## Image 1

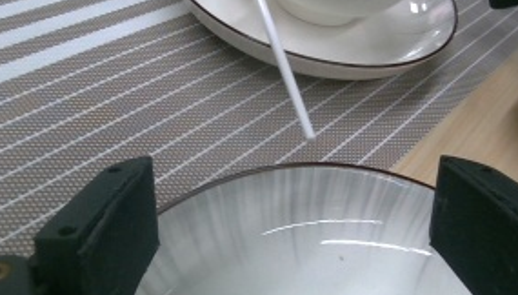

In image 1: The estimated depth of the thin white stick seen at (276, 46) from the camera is 18.0 centimetres.
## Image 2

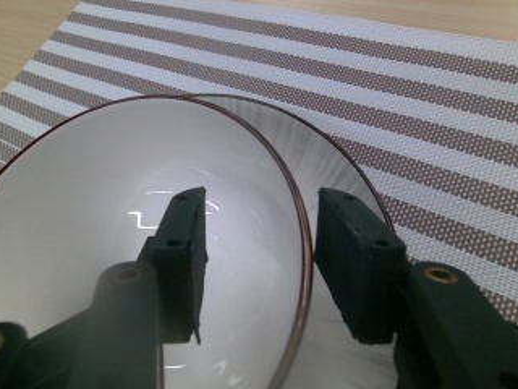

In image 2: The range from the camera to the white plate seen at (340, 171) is 13.3 centimetres.
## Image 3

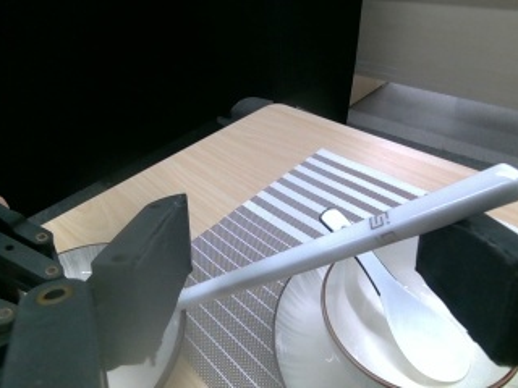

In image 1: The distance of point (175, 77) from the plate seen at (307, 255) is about 11.9 centimetres.
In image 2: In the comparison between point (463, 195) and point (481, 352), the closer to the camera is point (481, 352).
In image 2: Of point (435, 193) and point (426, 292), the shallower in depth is point (426, 292).
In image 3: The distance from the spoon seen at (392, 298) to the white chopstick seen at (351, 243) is 15.8 centimetres.
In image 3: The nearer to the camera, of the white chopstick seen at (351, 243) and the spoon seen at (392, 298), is the white chopstick.
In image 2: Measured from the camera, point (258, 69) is 21.5 centimetres away.
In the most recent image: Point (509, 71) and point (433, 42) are 30.2 centimetres apart.
